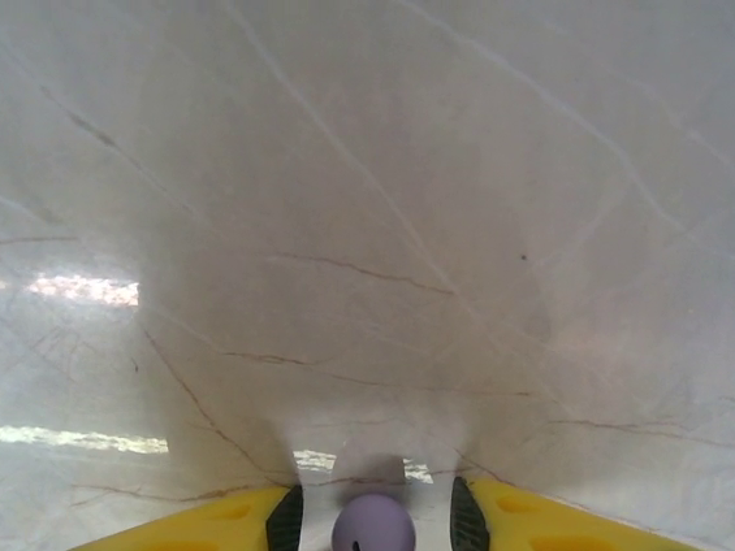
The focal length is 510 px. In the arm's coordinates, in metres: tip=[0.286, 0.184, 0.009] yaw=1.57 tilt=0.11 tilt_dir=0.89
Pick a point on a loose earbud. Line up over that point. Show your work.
Loose earbud: pixel (371, 543)
Where the gripper would land: (370, 506)
Error right in the picture ≈ -0.001 m
Error up in the picture ≈ 0.001 m
Picture right, in the arm's axes = (cos(yaw), sin(yaw)) = (cos(1.57), sin(1.57)) = (0.001, 1.000)
Picture up, in the arm's axes = (-sin(yaw), cos(yaw)) = (-1.000, 0.001)
Move = error right · picture right + error up · picture up = -0.001 · (0.001, 1.000) + 0.001 · (-1.000, 0.001) = (-0.001, -0.001) m
Goal = tip + move = (0.286, 0.184) + (-0.001, -0.001) = (0.285, 0.183) m
Distance to move = √((-0.001)² + (-0.001)²) = 0.001 m
Lined up already (within 0.02 m)? 0.001 < 0.02, so yes
